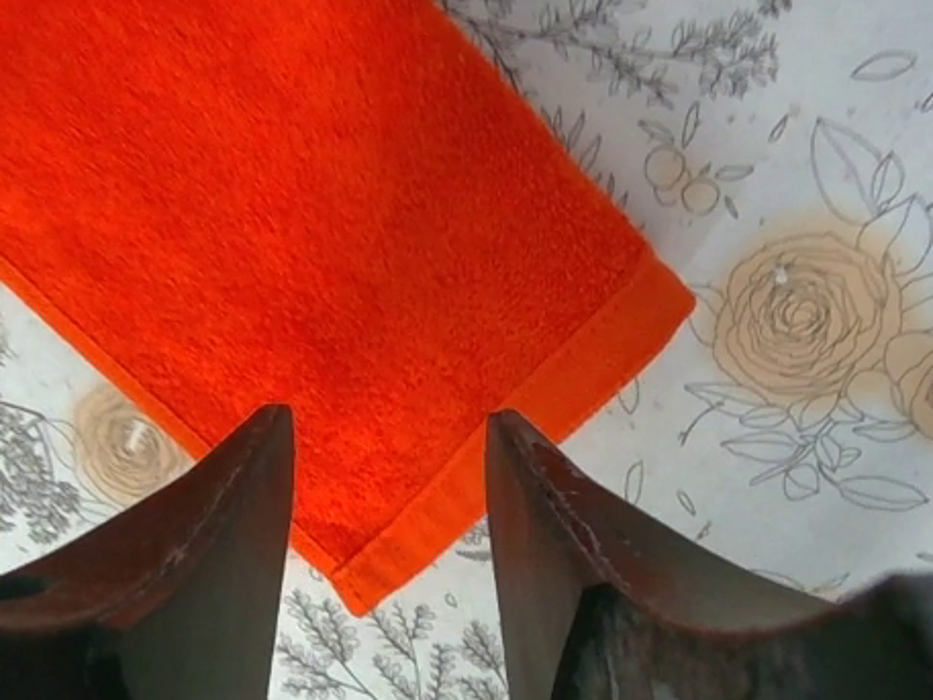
Would you need to slide right to line up with the towel at <80, 13>?
(A) No (B) Yes
Answer: A
Along the gripper's forward direction, how far do the fingertips have left to the towel at <80, 13>?
(A) 0.157 m (B) 0.235 m (C) 0.105 m (D) 0.352 m
Answer: C
